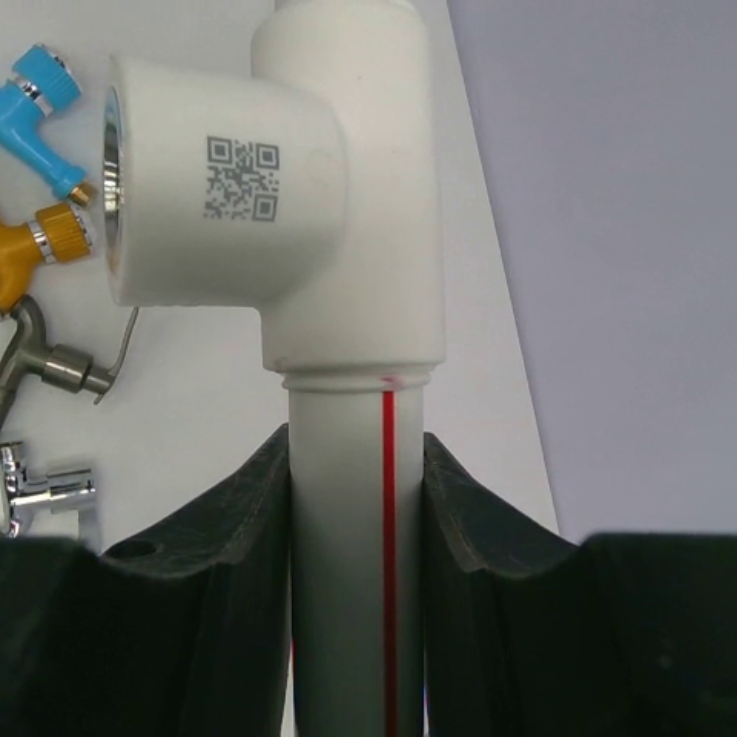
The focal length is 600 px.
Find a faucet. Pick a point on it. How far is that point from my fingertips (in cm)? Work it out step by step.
Where the fingertips would meet: at (356, 440), depth ~ 14.9 cm
Faucet: at (43, 88), depth ~ 39.1 cm
Ahead = object depth - fingertip depth = 39.1 - 14.9 = 24.2 cm
Right of the fingertips ~ -21.0 cm
Down from the fingertips ~ -20.2 cm
Total distance = sqrt(ahead**2 + right**2 + down**2) = sqrt(24.2**2 + (-21.0)**2 + (-20.2)**2) = 37.9 cm
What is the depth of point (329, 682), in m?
0.109
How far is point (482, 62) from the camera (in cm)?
62.2
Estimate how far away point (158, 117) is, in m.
0.078
